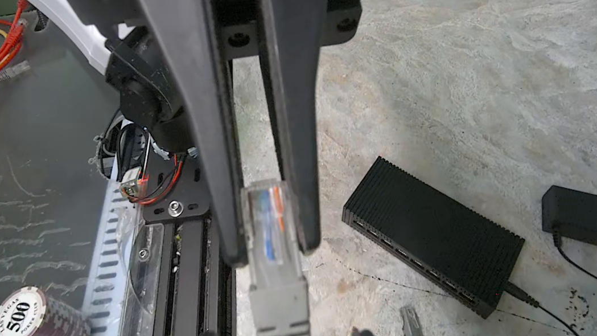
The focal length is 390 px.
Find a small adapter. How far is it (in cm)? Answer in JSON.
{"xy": [577, 213], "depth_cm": 33.3}
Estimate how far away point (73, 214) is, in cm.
40.8
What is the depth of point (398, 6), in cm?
55.1
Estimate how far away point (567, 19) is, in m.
0.503
